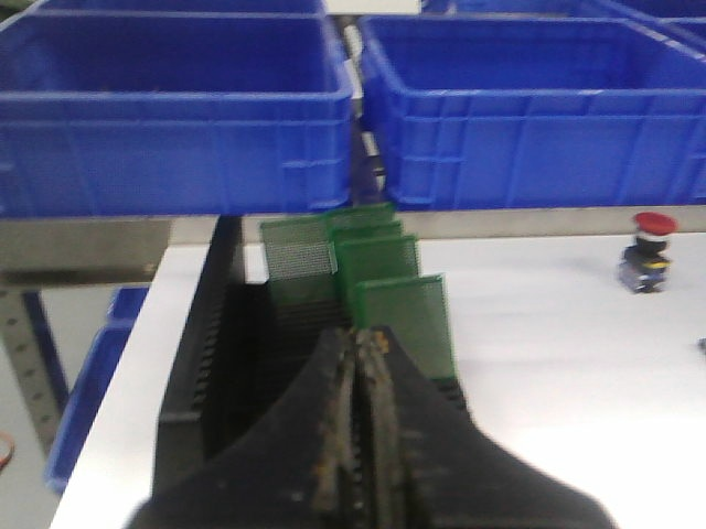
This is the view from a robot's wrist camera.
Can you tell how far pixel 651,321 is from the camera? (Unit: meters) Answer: approx. 0.504 metres
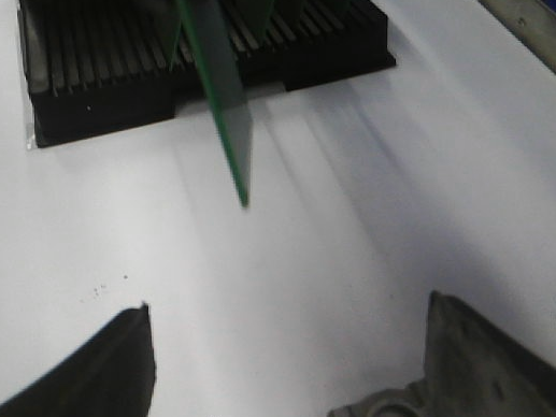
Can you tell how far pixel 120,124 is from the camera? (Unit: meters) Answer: approx. 0.362 metres
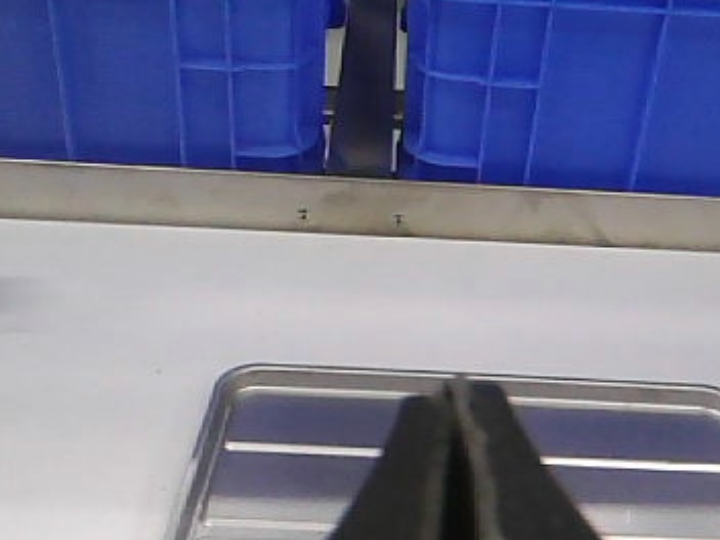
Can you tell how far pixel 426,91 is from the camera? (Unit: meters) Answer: approx. 0.571 metres
